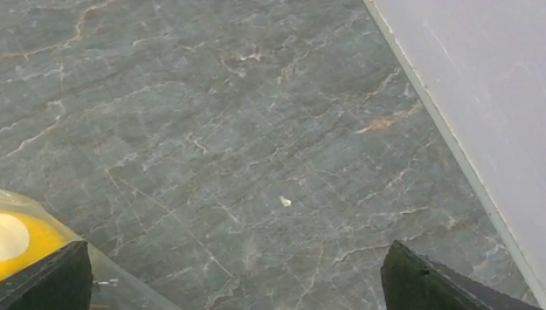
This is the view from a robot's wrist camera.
The depth of pixel (543, 64) is 0.384 metres.
Depth-wise, pixel (226, 111) exceeds pixel (185, 291) by 0.092 metres.
The 3D distance between pixel (543, 64) and pixel (392, 234) comes to 0.165 metres.
